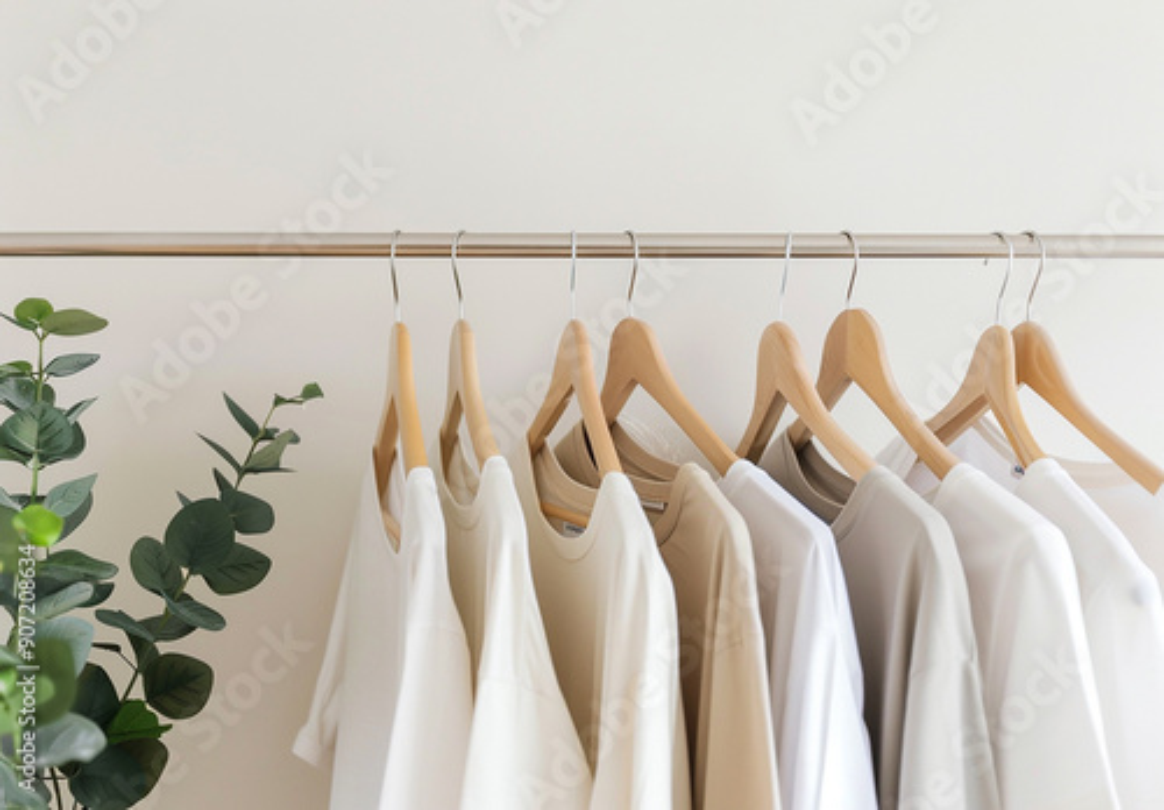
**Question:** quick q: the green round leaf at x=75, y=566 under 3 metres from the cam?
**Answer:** Yep

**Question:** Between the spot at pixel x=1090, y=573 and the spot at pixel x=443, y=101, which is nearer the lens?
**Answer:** The spot at pixel x=1090, y=573

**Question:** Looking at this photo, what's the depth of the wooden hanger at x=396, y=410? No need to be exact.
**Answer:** About 1.5 metres

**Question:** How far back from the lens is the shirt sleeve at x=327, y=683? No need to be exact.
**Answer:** About 1.5 metres

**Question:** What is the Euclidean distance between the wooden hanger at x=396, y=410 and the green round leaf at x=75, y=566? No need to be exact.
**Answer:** About 0.3 metres

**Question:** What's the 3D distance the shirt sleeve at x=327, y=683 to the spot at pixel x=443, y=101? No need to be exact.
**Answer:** About 0.6 metres

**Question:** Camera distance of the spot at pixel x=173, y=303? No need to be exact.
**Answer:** About 1.7 metres

